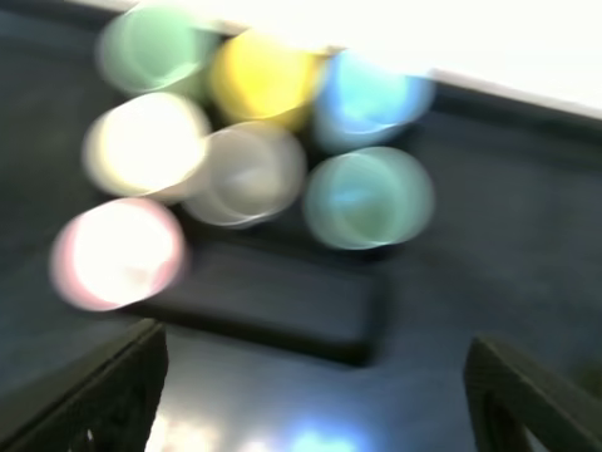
What is the direct line distance between the surface at column 169, row 432 and the surface at column 3, row 88?
[A] 35.8 cm [B] 22.8 cm
-> [A]
Length of the straight line joining the surface at column 577, row 374 and the surface at column 331, row 303?
[A] 24.3 cm [B] 45.2 cm
-> [A]
So which is further, the surface at column 87, row 401 or the surface at column 577, row 374?
[A] the surface at column 577, row 374 [B] the surface at column 87, row 401
-> [A]
